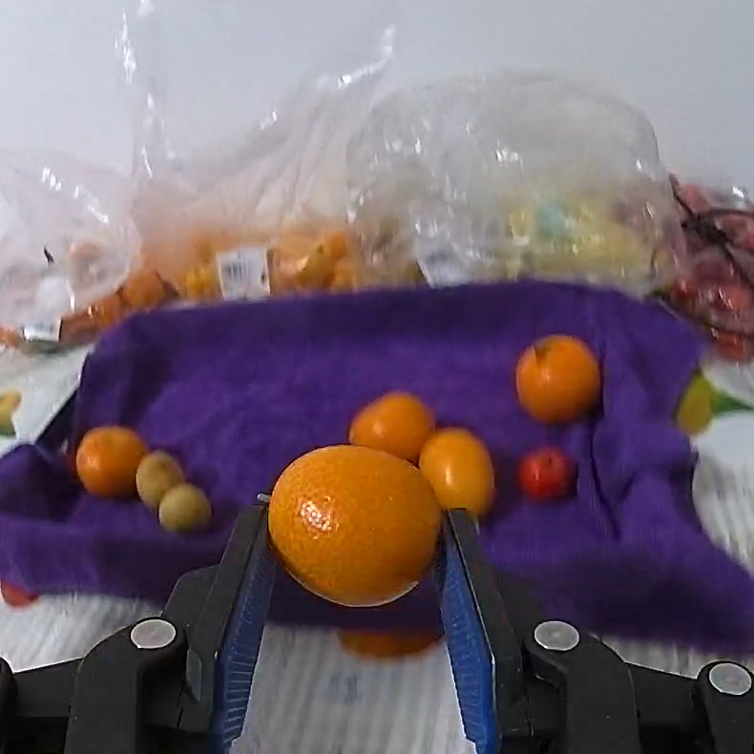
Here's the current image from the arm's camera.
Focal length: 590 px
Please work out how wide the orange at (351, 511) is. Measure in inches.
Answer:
About 1.3 in, judging by the image.
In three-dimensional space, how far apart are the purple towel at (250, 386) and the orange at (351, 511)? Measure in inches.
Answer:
It comes to 11.0 in.
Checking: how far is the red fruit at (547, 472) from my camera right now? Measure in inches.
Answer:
It's 9.6 in away.
